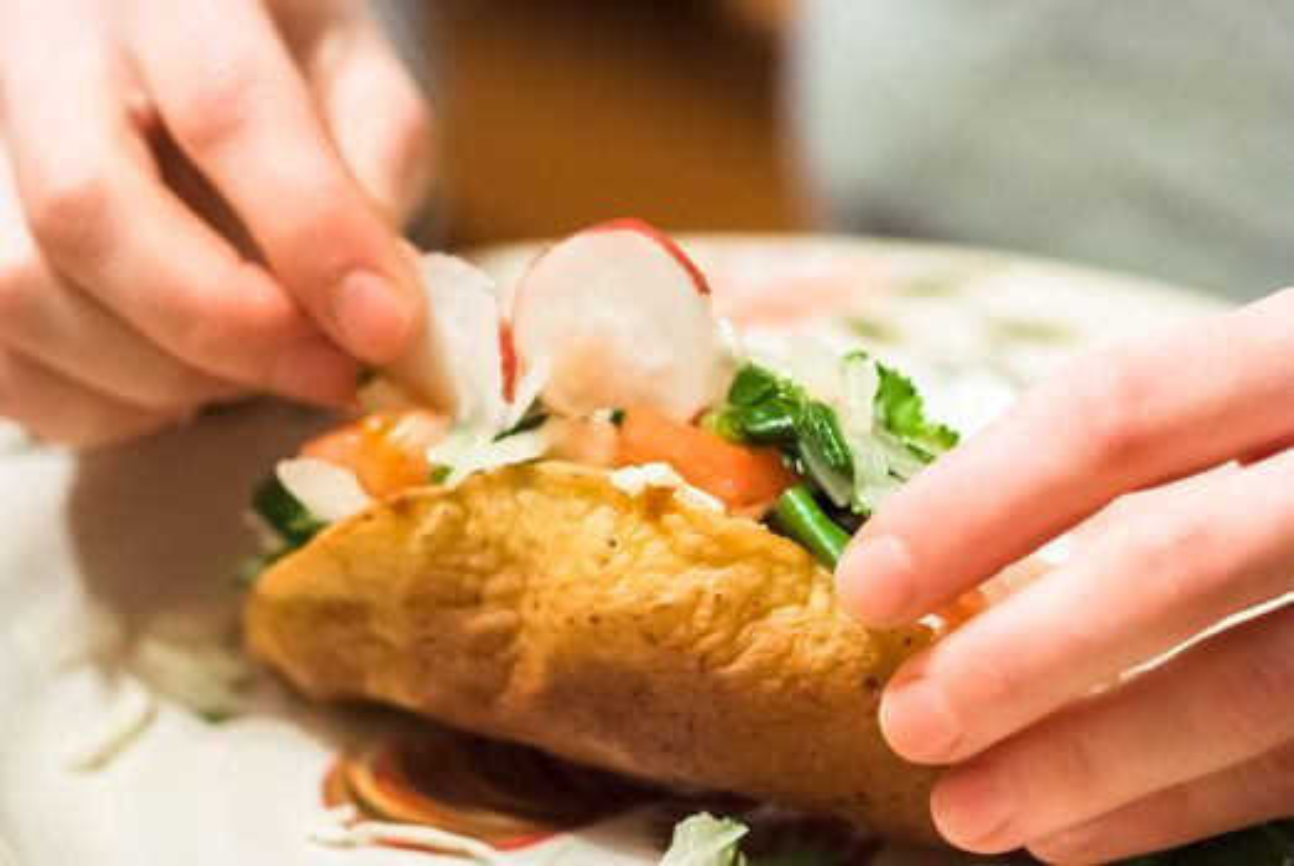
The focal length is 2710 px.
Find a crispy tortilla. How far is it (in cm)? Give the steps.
Position in the image: (602, 637)
Edge pixels: (280, 562), (929, 770)
Apparent size = √((929 - 280)² + (770 - 562)²) = 682 px
True size ≈ 10.7 cm
Depth = focal length · true size / apparent size = 2710 · 10.7 / 682 = 42.5 cm
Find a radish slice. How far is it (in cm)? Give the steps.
Position in the image: (619, 322)
Edge pixels: (530, 268), (721, 384)
Apparent size = √((721 - 530)² + (384 - 268)²) = 223 px
True size ≈ 3.5 cm
Depth = focal length · true size / apparent size = 2710 · 3.5 / 223 = 42.5 cm
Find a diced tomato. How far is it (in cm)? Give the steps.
Position in the image: (703, 458)
Edge pixels: (622, 426), (785, 488)
Apparent size = √((785 - 622)² + (488 - 426)²) = 174 px
True size ≈ 2.7 cm
Depth = focal length · true size / apparent size = 2710 · 2.7 / 174 = 42.1 cm
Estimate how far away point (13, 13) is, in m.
0.489
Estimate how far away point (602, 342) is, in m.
0.429
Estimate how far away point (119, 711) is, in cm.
47.4
